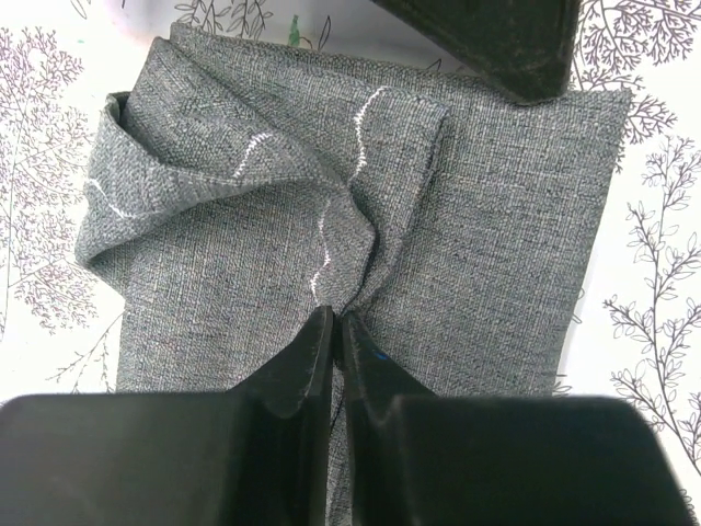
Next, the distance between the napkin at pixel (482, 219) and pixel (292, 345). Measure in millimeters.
74 millimeters
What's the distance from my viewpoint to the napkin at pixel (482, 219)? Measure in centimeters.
13.7 centimeters
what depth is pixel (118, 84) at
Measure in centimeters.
15.9 centimeters
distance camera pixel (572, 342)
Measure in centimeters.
14.8 centimeters
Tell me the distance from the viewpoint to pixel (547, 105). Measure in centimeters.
13.0 centimeters
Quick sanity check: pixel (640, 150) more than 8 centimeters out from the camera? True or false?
true
